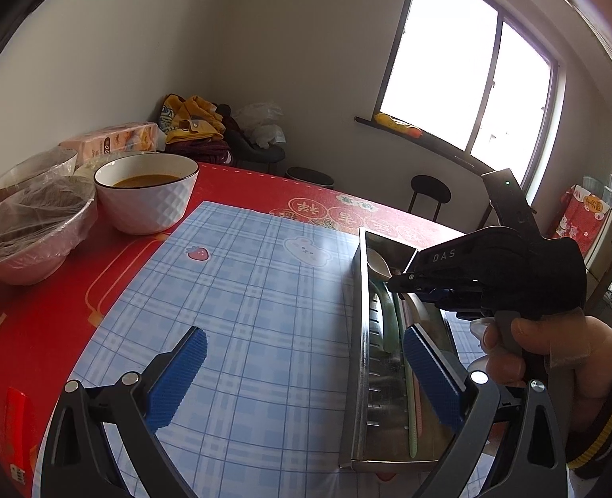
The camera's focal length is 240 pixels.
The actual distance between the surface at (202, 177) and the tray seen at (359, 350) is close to 44 centimeters.
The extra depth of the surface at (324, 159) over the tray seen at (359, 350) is 104 centimeters.
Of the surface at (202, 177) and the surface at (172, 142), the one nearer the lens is the surface at (202, 177).
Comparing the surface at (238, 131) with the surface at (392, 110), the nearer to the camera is the surface at (238, 131).
